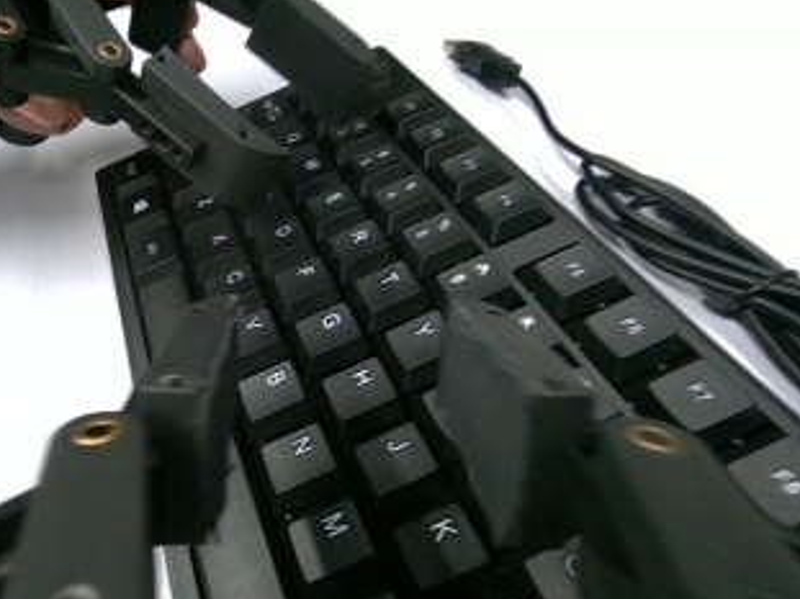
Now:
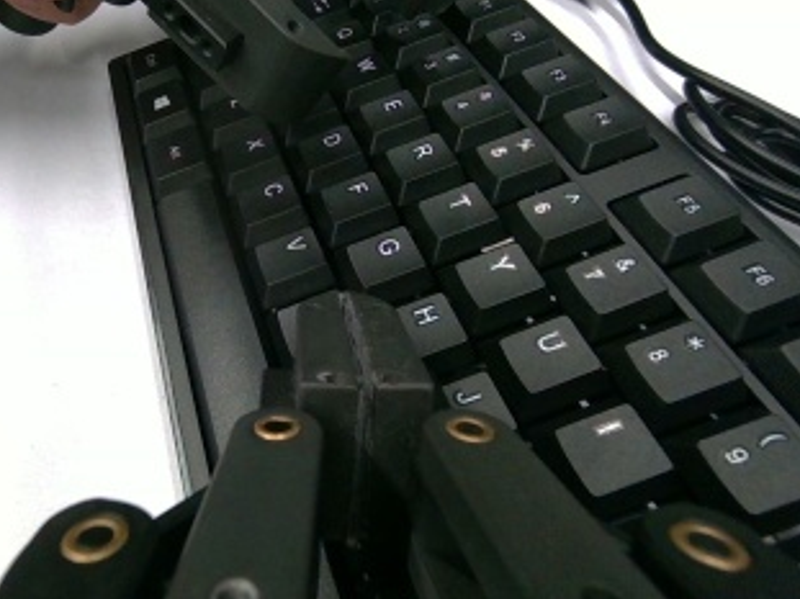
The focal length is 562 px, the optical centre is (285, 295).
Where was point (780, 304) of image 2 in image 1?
[650, 348]
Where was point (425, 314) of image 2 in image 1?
[361, 377]
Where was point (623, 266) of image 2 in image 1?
[525, 323]
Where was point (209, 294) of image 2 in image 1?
hidden
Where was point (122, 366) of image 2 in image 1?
hidden
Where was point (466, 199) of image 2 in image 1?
[395, 275]
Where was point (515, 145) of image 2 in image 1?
[436, 226]
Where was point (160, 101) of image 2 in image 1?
[140, 204]
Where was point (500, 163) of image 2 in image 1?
[423, 242]
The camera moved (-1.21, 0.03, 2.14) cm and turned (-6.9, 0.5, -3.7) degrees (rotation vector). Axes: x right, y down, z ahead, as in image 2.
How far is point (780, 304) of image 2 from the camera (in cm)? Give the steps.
Same point in image 1: (650, 348)
Lens distortion: small
Without the rotation = (650, 348) rotated by (6.9, -0.5, 3.7) degrees = (639, 303)
Disparity in x = 639 - 780 = -141 px
Pixels from centre = 639 - 285 = 354 px
Depth = (focal length * move right - pixels from centre * move ahead) / disparity = (562 * (-1.21) - 354 * 2.14) / (-141) = (-680.02 - 757.56) / (-141) = -1437.58 / (-141) = 10.2 cm
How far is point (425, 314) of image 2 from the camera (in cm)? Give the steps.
Same point in image 1: (361, 377)
Lens distortion: small
Without the rotation = (361, 377) rotated by (6.9, -0.5, 3.7) degrees = (352, 313)
Disparity in x = 352 - 425 = -73 px
Pixels from centre = 352 - 285 = 67 px
Depth = (focal length * move right - pixels from centre * move ahead) / disparity = (562 * (-1.21) - 67 * 2.14) / (-73) = (-680.02 - 143.38) / (-73) = -823.4 / (-73) = 11.3 cm
